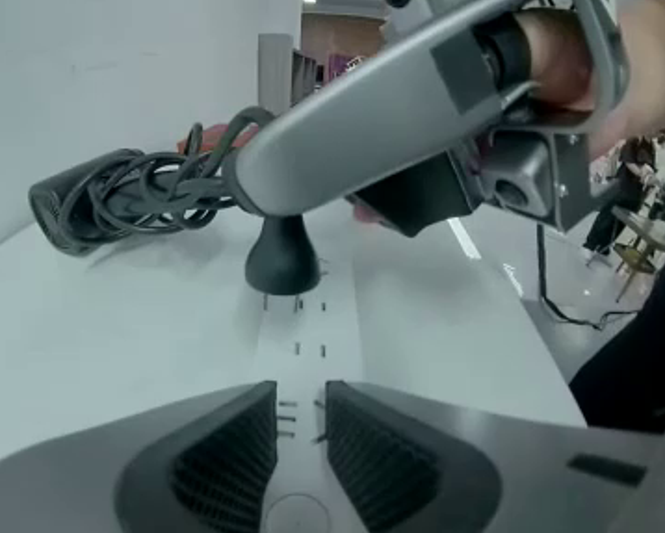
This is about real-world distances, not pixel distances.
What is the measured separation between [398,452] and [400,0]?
179 millimetres

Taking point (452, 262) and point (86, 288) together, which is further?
point (452, 262)

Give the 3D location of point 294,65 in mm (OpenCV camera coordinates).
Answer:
(-134, -822, 980)

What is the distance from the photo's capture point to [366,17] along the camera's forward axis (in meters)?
4.57

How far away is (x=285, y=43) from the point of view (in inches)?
34.17

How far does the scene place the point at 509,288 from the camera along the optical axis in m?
0.24

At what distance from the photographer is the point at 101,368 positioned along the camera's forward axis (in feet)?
0.42

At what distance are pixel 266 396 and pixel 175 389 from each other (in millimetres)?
69

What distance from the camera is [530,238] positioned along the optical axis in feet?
1.11

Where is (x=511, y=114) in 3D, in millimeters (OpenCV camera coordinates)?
(86, -69, 112)

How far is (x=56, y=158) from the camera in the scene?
23.9cm

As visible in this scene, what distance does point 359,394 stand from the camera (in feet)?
0.35

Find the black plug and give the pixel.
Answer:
(285, 260)

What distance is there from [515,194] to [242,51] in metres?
1.00

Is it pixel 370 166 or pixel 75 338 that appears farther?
pixel 75 338

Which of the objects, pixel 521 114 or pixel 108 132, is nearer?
pixel 521 114

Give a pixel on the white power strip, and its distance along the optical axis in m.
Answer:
(301,353), 0.141 m

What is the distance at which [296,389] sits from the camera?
5.11 inches

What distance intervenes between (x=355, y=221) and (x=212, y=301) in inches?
7.02
